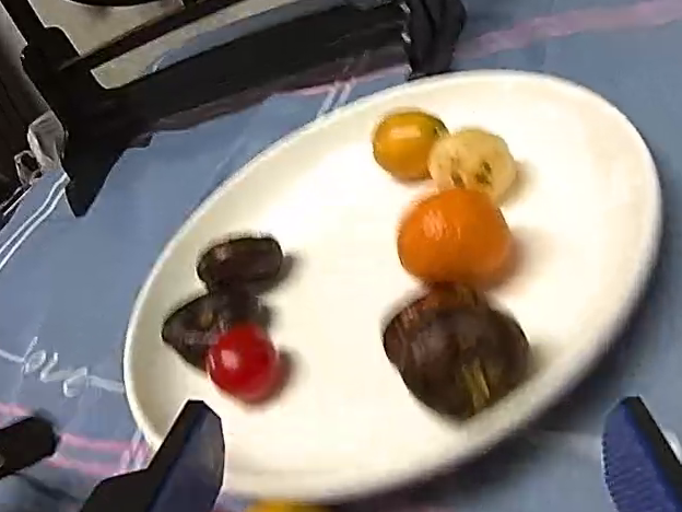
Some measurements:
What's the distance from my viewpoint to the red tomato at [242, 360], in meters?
Around 0.271 meters.
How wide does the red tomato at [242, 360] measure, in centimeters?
Something like 3.1 centimeters.
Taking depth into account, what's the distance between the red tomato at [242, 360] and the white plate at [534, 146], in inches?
The distance is about 6.9 inches.
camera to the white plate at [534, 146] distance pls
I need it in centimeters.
Approximately 33.1 centimeters.
